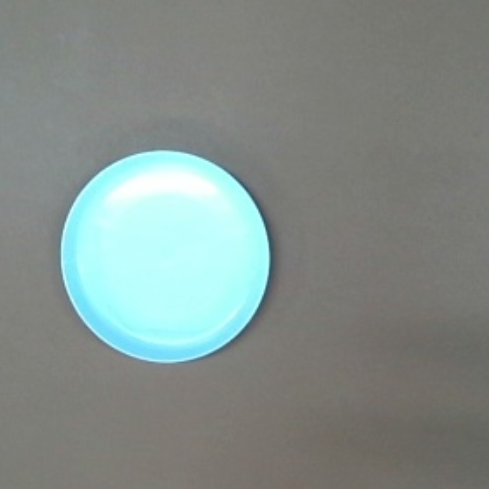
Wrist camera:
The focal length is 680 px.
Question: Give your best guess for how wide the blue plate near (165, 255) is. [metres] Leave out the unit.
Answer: 0.185

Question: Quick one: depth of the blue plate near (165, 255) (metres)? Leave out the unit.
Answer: 0.608

